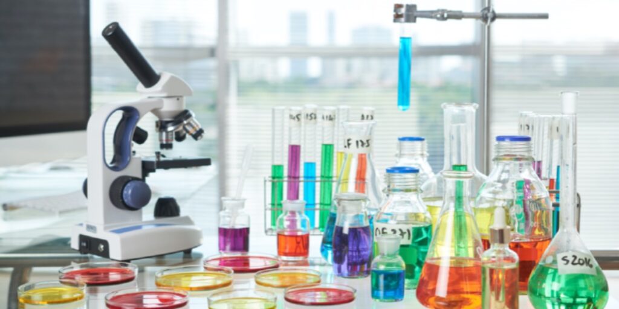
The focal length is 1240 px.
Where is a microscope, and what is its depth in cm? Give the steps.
Position in the image: (130, 171)
Edge pixels: (119, 26), (129, 259)
Span in pixels = √((129 - 119)² + (259 - 26)²) = 233 px
True span ≈ 30.6 cm
Depth = focal length × true span / span in pixels = 1240 × 30.6 / 233 = 162.8 cm
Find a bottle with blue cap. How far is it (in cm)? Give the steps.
Position in the image: (516, 203)
Edge pixels: (506, 135), (525, 292)
Span in pixels = √((525 - 506)² + (292 - 135)²) = 158 px
True span ≈ 17.9 cm
Depth = focal length × true span / span in pixels = 1240 × 17.9 / 158 = 140.5 cm
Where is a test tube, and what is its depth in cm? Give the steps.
Position in the image: (309, 160)
Edge pixels: (309, 104), (311, 228)
Span in pixels = √((311 - 309)² + (228 - 104)²) = 124 px
True span ≈ 16.5 cm
Depth = focal length × true span / span in pixels = 1240 × 16.5 / 124 = 165.0 cm
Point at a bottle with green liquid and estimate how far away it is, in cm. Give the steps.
Position in the image: (405, 221)
Edge pixels: (398, 166), (414, 287)
Span in pixels = √((414 - 398)² + (287 - 166)²) = 122 px
True span ≈ 14.0 cm
Depth = focal length × true span / span in pixels = 1240 × 14.0 / 122 = 142.3 cm
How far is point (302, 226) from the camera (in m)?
1.585
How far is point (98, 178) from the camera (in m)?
1.591
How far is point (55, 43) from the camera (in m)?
1.808
